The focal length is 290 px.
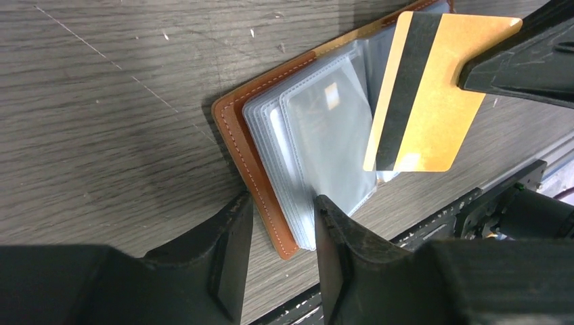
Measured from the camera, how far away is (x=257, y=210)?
15.8cm

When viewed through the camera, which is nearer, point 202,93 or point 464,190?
point 202,93

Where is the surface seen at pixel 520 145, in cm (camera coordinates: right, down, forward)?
(27.6, -2.2, 34.2)

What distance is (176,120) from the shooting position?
11.7 centimetres

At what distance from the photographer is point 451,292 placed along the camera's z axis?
3.2 centimetres

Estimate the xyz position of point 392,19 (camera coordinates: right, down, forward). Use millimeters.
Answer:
(57, -78, 157)

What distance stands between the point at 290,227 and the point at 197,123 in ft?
0.25

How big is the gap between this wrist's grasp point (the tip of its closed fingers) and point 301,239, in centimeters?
2.9

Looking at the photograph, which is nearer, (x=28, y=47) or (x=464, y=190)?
(x=28, y=47)

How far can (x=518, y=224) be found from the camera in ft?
1.09

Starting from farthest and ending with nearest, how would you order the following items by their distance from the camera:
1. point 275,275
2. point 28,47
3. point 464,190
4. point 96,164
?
1. point 464,190
2. point 275,275
3. point 96,164
4. point 28,47

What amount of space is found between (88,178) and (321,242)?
0.297 feet

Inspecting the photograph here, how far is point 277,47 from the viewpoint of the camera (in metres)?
0.13

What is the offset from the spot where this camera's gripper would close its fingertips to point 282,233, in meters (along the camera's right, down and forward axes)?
(0.000, 0.020, 0.012)

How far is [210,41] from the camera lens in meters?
0.11

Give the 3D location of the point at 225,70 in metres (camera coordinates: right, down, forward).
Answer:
(-0.025, -0.039, 0.121)

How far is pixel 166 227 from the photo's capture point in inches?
5.22

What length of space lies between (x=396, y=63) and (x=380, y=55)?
1.4 centimetres

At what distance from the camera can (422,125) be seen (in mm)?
156

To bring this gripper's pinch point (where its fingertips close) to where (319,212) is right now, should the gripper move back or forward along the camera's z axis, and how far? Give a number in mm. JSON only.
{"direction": "back", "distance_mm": 31}

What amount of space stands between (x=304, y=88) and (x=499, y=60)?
87 mm

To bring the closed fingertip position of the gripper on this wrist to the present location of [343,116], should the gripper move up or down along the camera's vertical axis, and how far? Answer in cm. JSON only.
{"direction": "up", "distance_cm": 4.2}

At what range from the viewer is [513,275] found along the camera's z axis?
0.03 m

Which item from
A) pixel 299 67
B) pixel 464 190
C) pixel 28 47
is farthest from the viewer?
pixel 464 190

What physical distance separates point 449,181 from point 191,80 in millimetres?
254

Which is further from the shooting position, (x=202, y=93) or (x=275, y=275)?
(x=275, y=275)

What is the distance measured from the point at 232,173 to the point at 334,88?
6.3 cm
